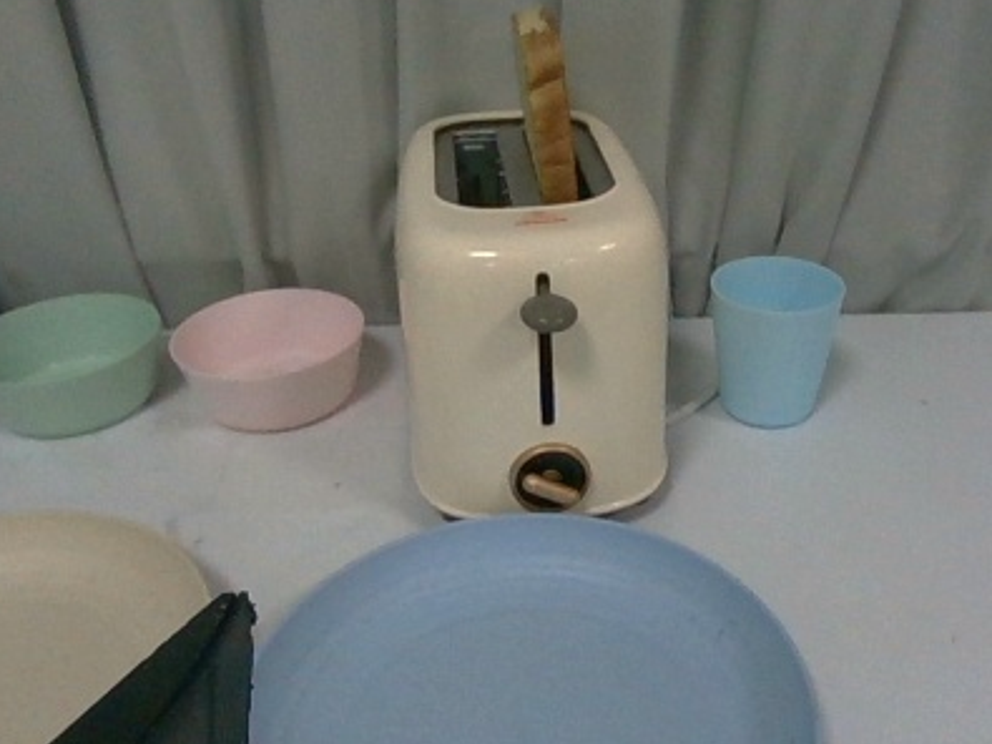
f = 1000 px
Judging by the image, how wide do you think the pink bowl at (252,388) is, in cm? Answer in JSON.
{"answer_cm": 11.0}
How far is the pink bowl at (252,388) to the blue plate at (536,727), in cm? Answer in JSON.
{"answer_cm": 27.2}
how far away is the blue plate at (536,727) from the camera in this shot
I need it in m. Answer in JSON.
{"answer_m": 0.403}
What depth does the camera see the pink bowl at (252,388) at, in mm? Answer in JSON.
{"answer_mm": 574}
